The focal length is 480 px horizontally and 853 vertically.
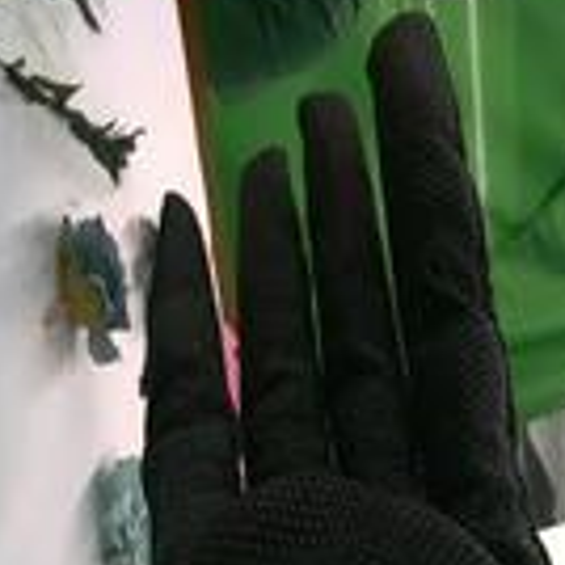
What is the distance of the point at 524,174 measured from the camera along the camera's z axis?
134.9cm

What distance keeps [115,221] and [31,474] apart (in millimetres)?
107

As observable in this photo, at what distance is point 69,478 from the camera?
230mm

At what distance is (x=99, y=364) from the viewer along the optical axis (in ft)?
0.858

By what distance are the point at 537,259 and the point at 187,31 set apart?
1268 mm

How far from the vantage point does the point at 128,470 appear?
9.75 inches

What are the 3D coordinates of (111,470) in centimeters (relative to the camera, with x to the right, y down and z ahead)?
(-9.0, 5.6, 26.3)

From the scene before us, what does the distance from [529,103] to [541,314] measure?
1.200 ft

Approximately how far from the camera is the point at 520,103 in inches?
51.89

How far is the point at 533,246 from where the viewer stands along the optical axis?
1372mm

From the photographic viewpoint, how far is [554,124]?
4.303 ft

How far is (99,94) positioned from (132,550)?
147 millimetres

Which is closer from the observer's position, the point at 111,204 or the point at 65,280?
the point at 65,280

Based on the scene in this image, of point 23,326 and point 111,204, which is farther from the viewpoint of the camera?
point 111,204

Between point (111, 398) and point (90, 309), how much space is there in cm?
5.6

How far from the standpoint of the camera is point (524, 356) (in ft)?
4.643

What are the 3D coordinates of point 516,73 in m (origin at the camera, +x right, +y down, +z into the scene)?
(0.676, -0.339, 1.308)

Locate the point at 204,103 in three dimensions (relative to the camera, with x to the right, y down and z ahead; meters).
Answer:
(-0.075, -0.099, 0.475)

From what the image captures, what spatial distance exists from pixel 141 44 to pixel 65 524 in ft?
0.657

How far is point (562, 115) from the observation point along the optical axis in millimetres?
1303
